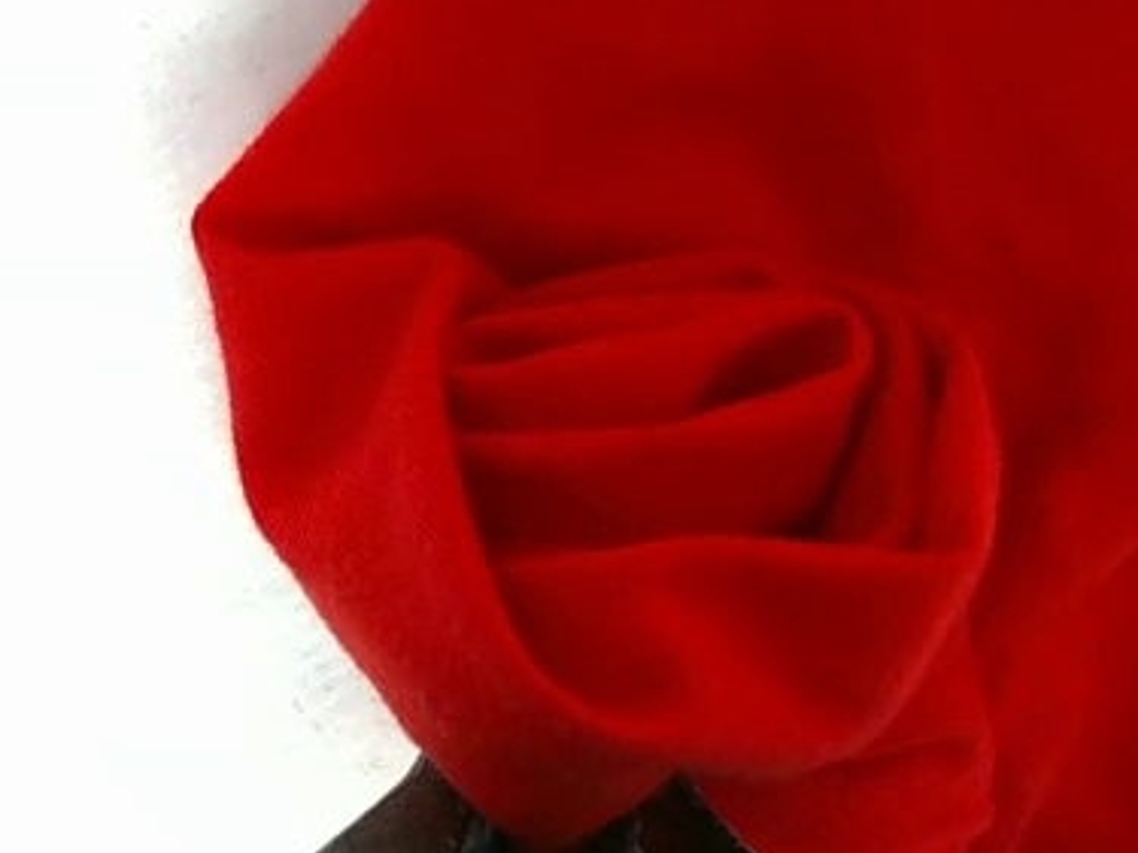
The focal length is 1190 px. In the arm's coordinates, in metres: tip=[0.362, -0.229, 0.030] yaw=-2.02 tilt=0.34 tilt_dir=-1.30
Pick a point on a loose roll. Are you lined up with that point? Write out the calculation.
Loose roll: at (723, 511)
Where the gripper would land: (546, 612)
Error right in the image ≈ 0.015 m
Error up in the image ≈ 0.034 m
Image right, in the arm's axes = (cos(yaw), sin(yaw)) = (cos(-2.02), sin(-2.02)) = (-0.434, -0.901)
Image up, in the arm's axes = (-sin(yaw), cos(yaw)) = (0.901, -0.434)
Move = error right · image right + error up · image up = 0.015 · (-0.434, -0.901) + 0.034 · (0.901, -0.434) = (0.024, -0.028) m
Goal = tip + move = (0.362, -0.229) + (0.024, -0.028) = (0.386, -0.257) m
Distance to move = √(0.024² + (-0.028)²) = 0.037 m
Lined up (within 0.02 m)? 0.037 ≥ 0.02, so no
